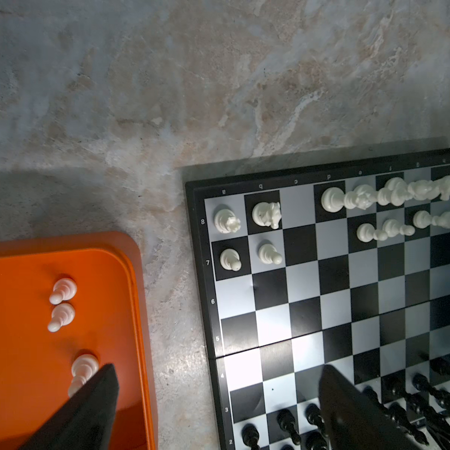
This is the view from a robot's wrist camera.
Suppose the white pawn at (63, 311) gets flicked horizontally so it crosses the whole picture before leaving. Does it go right or left?
A) right
B) left
A) right
For the shortest reach from an image edge to the black-and-grey checkered chessboard at (354, 306), should the arm enter from the right or left edge?
A) left
B) right
B) right
